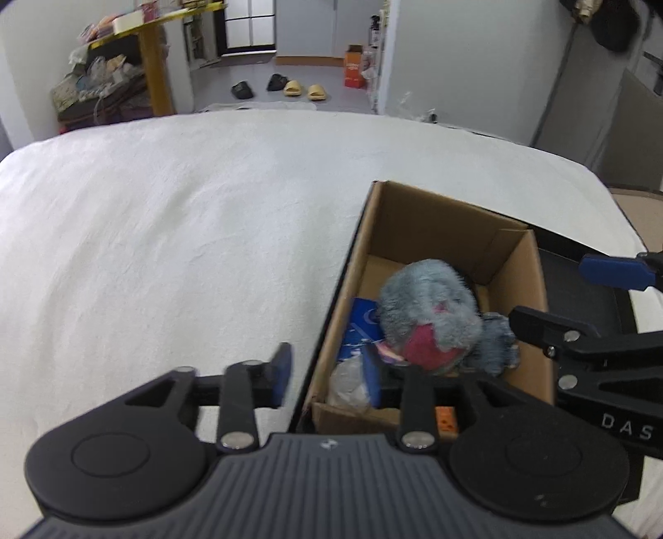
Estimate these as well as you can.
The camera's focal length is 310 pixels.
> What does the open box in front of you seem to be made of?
Brown cardboard
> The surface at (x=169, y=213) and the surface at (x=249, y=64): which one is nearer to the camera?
surface at (x=169, y=213)
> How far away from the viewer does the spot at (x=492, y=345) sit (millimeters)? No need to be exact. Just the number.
231
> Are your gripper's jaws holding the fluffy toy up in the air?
No, the fluffy toy is resting in the box.
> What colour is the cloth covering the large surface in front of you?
The cloth is white.
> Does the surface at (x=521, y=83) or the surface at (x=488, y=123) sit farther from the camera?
surface at (x=488, y=123)
